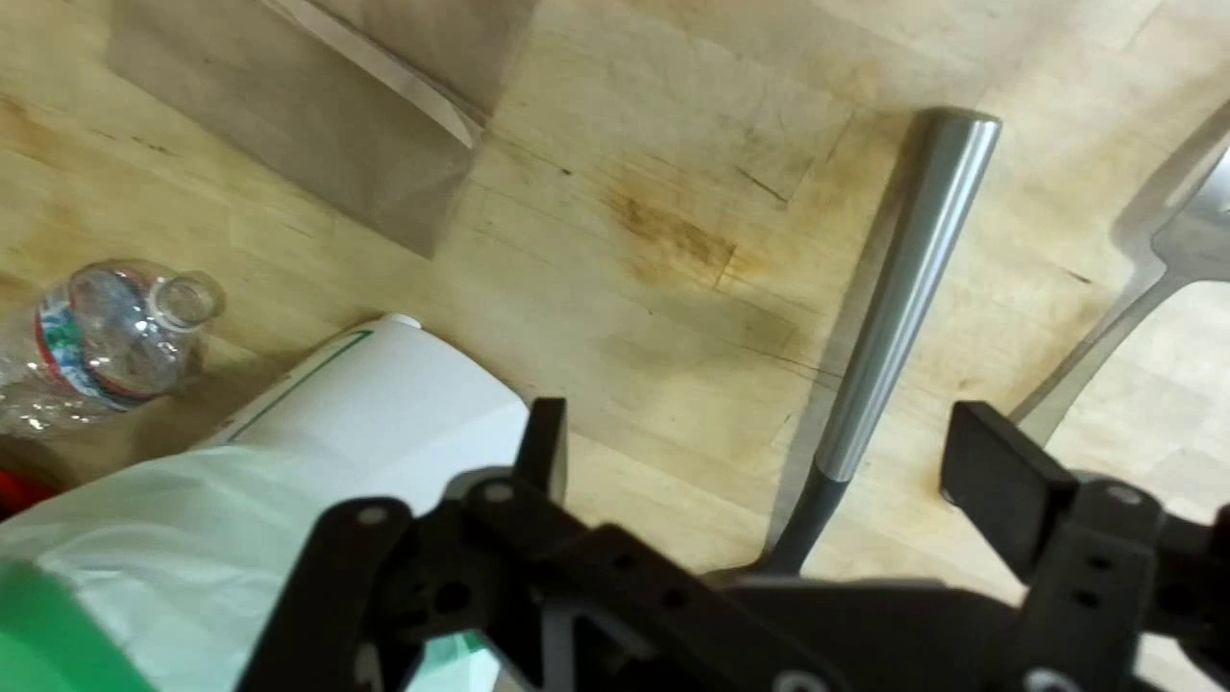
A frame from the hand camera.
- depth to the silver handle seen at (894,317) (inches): 10.6
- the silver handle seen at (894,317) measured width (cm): 2.0
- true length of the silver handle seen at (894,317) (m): 0.160
